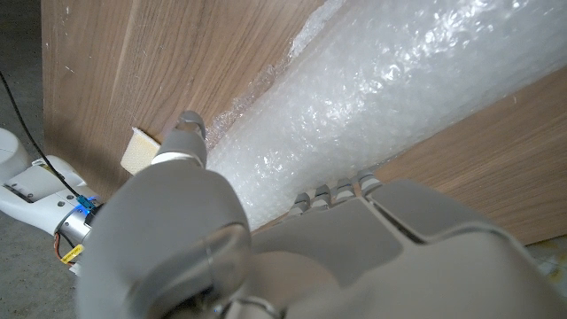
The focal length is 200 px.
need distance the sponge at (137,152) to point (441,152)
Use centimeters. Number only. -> 49.8
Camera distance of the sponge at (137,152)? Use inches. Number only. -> 14.6
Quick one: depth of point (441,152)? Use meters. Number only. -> 0.266
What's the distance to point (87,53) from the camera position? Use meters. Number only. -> 0.297
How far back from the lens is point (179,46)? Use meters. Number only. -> 0.264
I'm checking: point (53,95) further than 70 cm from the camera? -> no
